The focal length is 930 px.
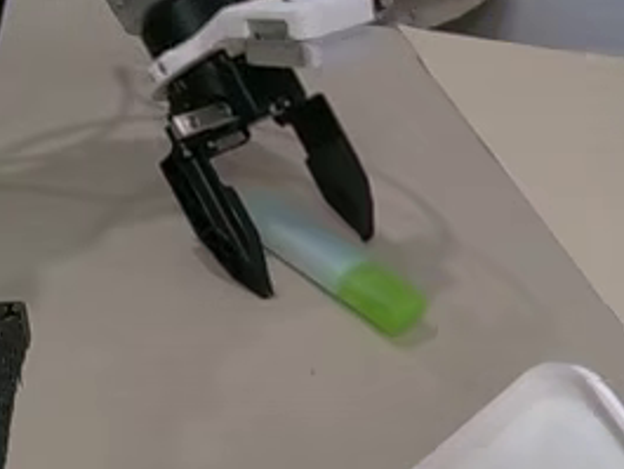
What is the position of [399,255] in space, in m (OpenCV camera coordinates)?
(0.042, 0.011, 0.453)

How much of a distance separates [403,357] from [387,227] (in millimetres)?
103

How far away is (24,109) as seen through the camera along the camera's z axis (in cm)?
47.8

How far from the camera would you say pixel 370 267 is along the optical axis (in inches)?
16.24

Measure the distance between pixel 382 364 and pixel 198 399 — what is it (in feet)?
0.275

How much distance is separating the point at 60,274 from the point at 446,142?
28.4 centimetres

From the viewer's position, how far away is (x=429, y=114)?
1.990 ft

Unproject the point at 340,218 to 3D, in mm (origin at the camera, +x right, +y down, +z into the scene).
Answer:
(14, -8, 462)

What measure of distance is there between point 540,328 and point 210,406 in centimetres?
17.2

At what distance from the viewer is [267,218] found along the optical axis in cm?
43.3

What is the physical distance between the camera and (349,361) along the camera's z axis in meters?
0.373

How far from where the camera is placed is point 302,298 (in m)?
0.402

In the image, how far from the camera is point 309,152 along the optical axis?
0.440 meters

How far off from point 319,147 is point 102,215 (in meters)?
0.104

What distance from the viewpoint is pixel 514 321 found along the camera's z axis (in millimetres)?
427

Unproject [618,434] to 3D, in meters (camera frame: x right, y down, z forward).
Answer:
(0.072, 0.047, 0.220)

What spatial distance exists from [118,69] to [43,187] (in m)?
0.140

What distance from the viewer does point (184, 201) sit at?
402 millimetres
